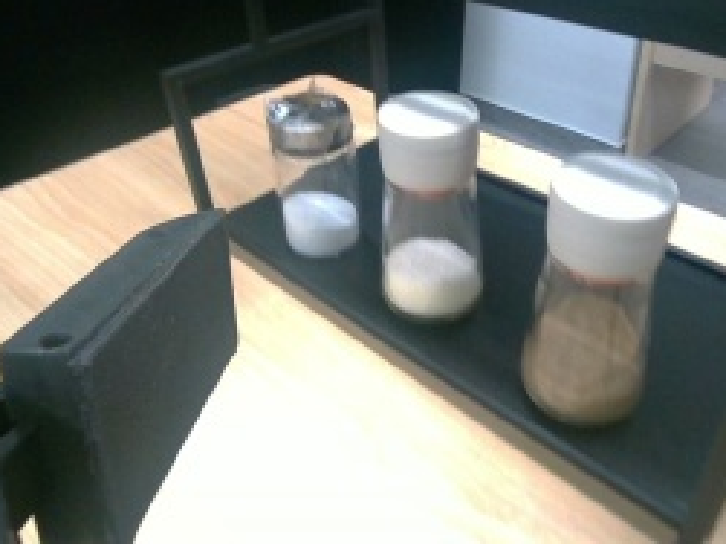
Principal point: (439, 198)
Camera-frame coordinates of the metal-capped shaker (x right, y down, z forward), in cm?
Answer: (-8.5, -1.8, 42.6)
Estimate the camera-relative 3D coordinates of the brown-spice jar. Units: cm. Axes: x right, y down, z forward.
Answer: (7.2, 4.2, 28.7)
